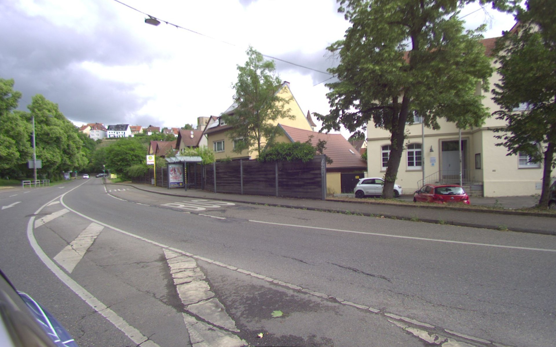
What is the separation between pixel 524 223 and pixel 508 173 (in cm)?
1521

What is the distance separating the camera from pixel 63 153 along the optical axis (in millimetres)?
58791

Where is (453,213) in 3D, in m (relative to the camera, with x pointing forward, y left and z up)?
(8.64, -5.37, -1.19)

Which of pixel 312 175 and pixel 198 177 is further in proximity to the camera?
pixel 198 177

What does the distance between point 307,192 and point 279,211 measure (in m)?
3.10

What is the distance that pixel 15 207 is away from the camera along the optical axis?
14.9 meters

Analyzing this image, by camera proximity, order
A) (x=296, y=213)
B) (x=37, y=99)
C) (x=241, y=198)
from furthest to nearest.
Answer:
(x=37, y=99)
(x=241, y=198)
(x=296, y=213)

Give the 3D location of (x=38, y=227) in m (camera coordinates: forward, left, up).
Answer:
(8.78, 7.15, -1.63)

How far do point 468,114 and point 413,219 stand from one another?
8.19 m

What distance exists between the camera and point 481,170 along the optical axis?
66.7 feet

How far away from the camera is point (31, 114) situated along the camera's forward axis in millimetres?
49845

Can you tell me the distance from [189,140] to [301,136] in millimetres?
33170

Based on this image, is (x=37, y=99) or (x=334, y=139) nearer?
(x=334, y=139)

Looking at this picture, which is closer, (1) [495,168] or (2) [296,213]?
(2) [296,213]

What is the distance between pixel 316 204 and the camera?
40.3 feet

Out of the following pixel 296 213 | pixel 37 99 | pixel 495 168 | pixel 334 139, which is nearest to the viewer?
pixel 296 213

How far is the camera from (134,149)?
4914 centimetres

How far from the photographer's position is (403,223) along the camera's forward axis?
812 centimetres

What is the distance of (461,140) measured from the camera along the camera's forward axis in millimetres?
22921

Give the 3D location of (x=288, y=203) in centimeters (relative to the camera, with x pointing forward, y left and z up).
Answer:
(1303, -68, -134)

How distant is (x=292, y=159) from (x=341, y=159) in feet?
63.7

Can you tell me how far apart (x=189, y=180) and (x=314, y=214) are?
18.0m

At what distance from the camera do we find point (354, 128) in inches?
577
